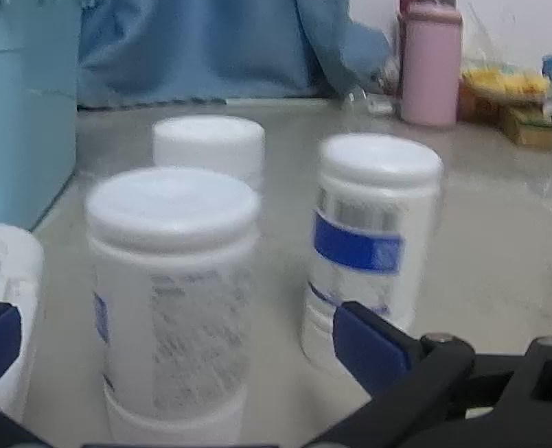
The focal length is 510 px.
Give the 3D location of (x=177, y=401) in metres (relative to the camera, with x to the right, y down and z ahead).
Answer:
(-0.028, 0.054, 0.146)

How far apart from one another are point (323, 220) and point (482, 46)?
858mm

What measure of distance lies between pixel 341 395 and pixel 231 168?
105mm

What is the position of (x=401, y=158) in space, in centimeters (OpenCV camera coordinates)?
(5.0, -2.5, 19.5)

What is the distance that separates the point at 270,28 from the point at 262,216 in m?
0.52

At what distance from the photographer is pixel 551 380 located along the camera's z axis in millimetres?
83

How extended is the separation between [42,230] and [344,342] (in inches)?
10.75

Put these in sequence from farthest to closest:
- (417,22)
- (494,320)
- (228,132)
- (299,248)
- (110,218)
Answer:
(417,22) → (299,248) → (494,320) → (228,132) → (110,218)

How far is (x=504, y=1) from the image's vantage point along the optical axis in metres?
0.95

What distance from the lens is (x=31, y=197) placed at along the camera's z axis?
314mm

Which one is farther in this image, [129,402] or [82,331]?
[82,331]

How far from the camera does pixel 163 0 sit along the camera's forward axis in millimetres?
726

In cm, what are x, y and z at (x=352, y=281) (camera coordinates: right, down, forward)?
(3.0, 2.3, 19.9)

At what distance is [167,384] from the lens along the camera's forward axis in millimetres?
142

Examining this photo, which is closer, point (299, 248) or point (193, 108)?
point (299, 248)

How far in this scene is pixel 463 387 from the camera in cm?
8.7

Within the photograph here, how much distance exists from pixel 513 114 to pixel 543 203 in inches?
10.96

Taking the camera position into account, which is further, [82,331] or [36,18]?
[36,18]

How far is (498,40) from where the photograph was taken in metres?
0.89

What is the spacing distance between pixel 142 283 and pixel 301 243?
8.46 inches

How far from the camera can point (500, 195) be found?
45.0 centimetres

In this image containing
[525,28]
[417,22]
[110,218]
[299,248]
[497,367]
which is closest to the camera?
[497,367]

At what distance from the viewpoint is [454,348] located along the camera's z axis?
0.299 feet
